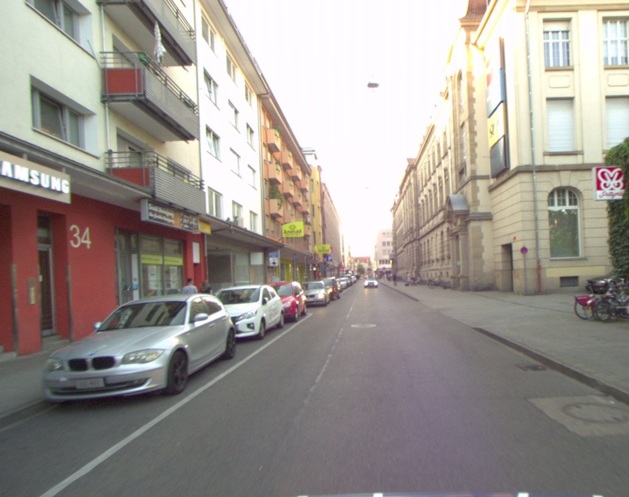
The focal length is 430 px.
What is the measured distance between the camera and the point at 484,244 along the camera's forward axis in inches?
1116

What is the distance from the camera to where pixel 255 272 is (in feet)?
97.7

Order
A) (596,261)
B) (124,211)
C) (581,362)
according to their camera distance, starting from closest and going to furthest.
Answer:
(581,362), (124,211), (596,261)

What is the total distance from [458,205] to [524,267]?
29.3 ft

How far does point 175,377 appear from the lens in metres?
6.49

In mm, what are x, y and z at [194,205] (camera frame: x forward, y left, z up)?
(15986, 4030, 1443)

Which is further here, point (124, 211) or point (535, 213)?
point (535, 213)

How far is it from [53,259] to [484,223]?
81.1 ft

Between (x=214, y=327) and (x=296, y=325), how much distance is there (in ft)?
24.0

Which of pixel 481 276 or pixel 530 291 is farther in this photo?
pixel 481 276

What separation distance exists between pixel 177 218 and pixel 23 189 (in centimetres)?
638

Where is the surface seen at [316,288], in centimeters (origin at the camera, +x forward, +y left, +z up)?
(2631, -32, -250)

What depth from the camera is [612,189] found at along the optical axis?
1176 cm

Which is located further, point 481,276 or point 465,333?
point 481,276

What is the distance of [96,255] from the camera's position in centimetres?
1289

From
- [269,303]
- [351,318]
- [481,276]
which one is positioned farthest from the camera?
[481,276]

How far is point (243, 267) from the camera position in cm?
2880

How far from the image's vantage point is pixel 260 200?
3242 centimetres

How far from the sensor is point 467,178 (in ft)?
98.5

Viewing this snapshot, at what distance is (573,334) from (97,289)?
1256cm

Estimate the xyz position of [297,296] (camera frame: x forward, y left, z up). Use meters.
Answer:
(16.56, 0.54, -1.86)

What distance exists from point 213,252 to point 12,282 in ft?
49.9

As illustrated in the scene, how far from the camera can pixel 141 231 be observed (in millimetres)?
15260
